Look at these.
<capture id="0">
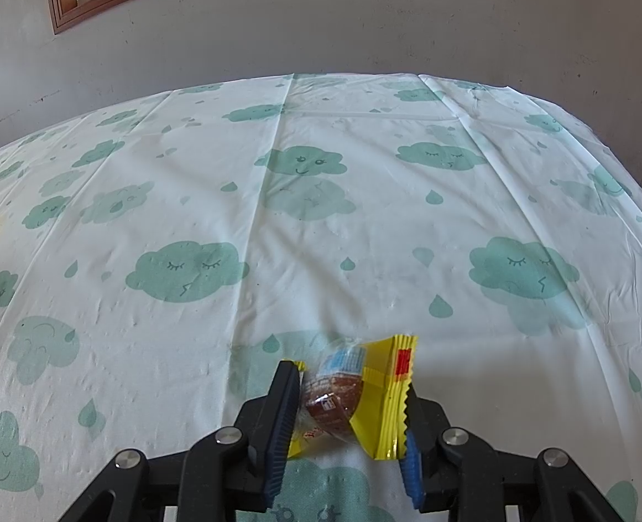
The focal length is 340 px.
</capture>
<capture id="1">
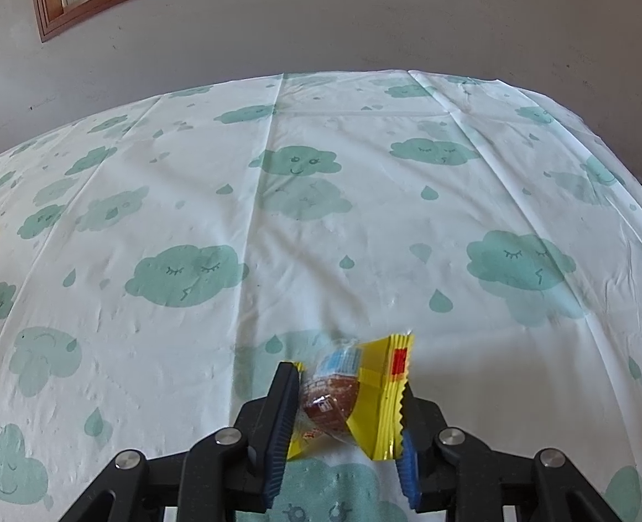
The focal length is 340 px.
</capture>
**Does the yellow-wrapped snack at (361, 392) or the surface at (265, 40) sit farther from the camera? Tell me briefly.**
The surface at (265, 40) is the more distant one.

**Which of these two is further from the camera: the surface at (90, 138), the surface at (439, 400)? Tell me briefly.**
I think the surface at (90, 138).

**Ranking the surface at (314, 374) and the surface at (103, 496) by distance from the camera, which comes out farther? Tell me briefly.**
The surface at (314, 374) is more distant.

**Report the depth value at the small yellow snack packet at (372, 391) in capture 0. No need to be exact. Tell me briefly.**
It's roughly 9 centimetres from the lens.

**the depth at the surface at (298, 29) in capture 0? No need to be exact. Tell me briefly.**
I'd say 87 centimetres.

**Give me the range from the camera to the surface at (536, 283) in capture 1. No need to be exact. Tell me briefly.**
Roughly 15 centimetres.

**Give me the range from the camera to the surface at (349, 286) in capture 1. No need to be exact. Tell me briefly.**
Somewhere near 16 centimetres.

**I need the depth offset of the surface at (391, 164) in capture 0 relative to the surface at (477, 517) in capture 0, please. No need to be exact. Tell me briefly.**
Around 19 centimetres deeper.

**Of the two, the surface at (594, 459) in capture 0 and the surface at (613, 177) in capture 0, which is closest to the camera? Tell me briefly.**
Pretty sure it's the surface at (594, 459) in capture 0.

